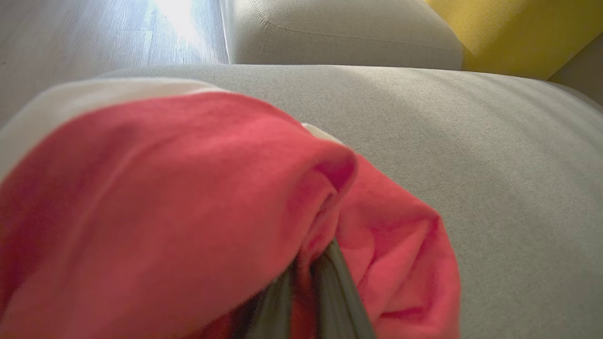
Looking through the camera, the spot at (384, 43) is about 51.8 centimeters away.
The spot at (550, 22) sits 47.3 centimeters from the camera.
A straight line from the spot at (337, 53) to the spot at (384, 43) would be 12.9 centimeters long.
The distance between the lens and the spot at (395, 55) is 52.7 centimeters.
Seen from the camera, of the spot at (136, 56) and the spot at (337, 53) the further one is the spot at (136, 56).
